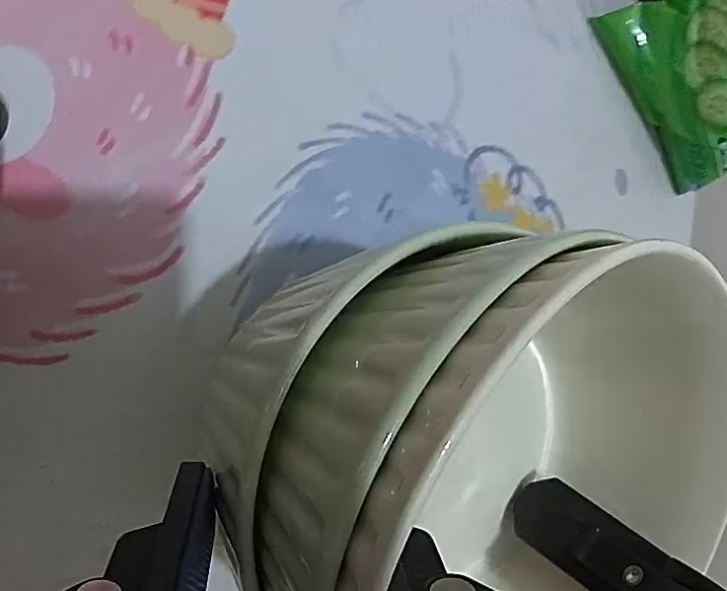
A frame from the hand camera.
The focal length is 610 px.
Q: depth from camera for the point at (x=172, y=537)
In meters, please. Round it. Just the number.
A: 0.09
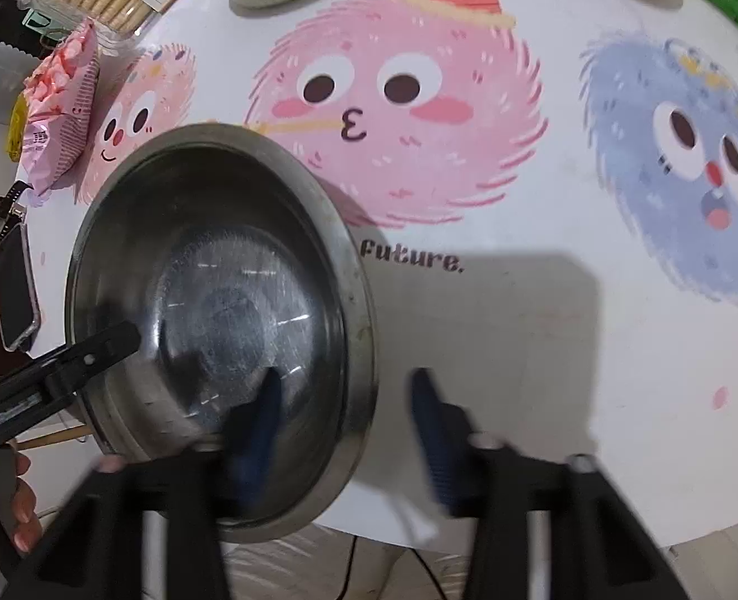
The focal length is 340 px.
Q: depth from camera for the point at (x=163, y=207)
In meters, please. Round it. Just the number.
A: 0.15
